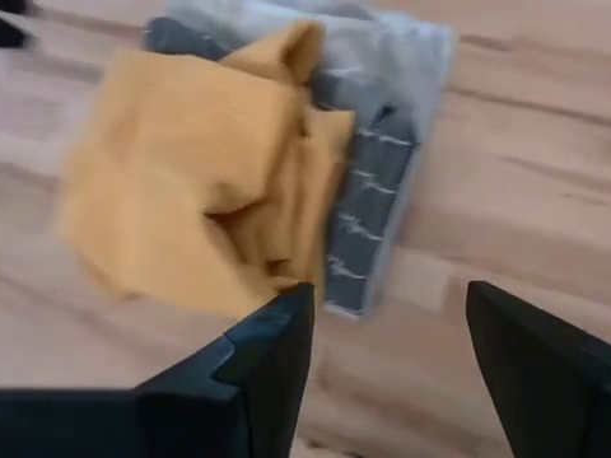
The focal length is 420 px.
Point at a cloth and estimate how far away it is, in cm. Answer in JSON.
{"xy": [208, 158], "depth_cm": 24.3}
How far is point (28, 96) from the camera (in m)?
0.409
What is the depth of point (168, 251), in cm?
26.4
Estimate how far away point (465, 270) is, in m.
0.307
